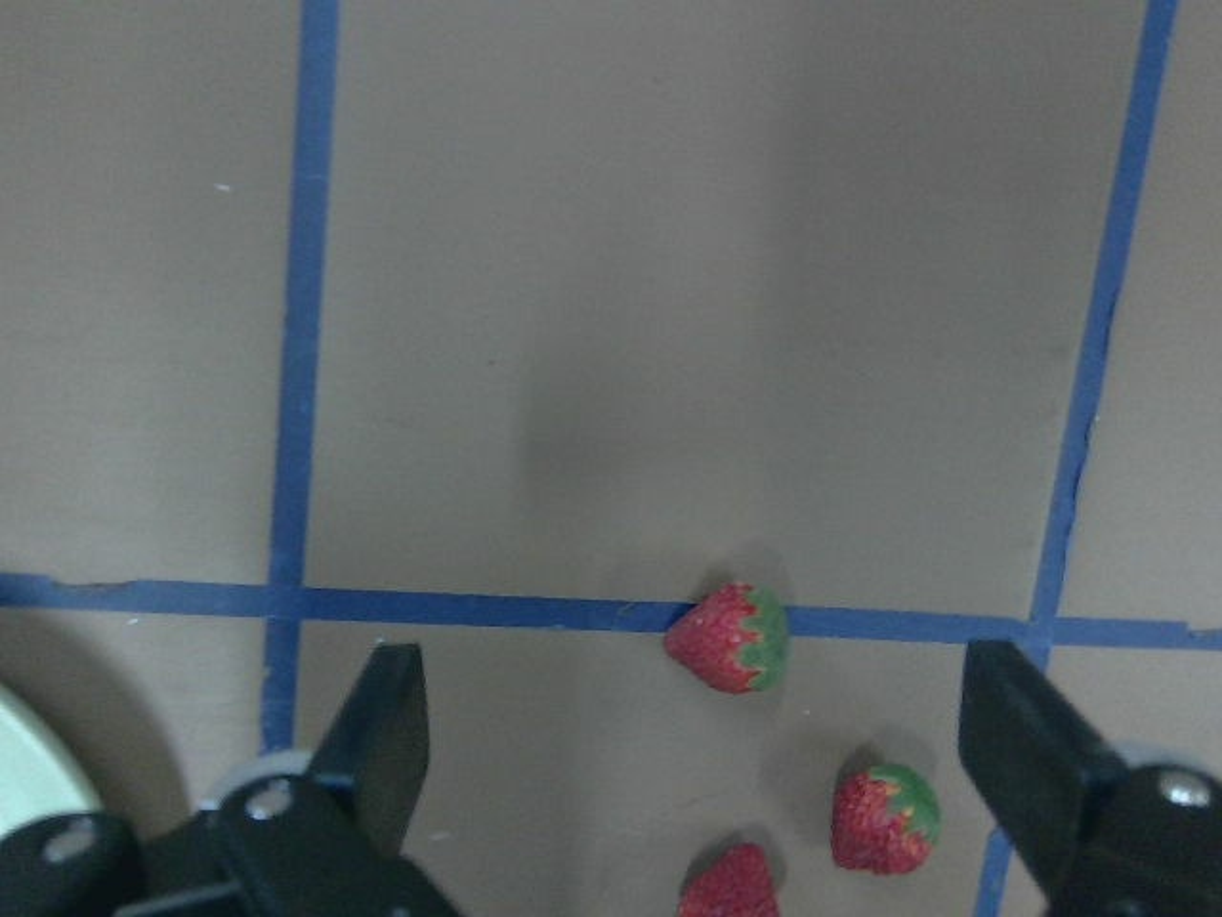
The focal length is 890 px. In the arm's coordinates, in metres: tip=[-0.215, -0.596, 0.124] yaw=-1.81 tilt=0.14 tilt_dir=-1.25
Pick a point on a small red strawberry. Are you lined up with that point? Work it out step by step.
Small red strawberry: at (884, 812)
Going straight down, the gripper lands at: (629, 536)
Gap right in the image ≈ 0.074 m
Gap up in the image ≈ -0.084 m
Image right, in the arm's axes = (cos(yaw), sin(yaw)) = (cos(-1.81), sin(-1.81)) = (-0.237, -0.972)
Image up, in the arm's axes = (-sin(yaw), cos(yaw)) = (0.972, -0.237)
Move = gap right * image right + gap up * image up = 0.074 * (-0.237, -0.972) + (-0.084) * (0.972, -0.237) = (-0.099, -0.052) m
New position = tip + move = (-0.215, -0.596) + (-0.099, -0.052) = (-0.314, -0.648) m
Length of the move = sqrt((-0.099)^2 + (-0.052)^2) = 0.112 m
Lined up (within 0.02 m)? 0.112 >= 0.02, so no
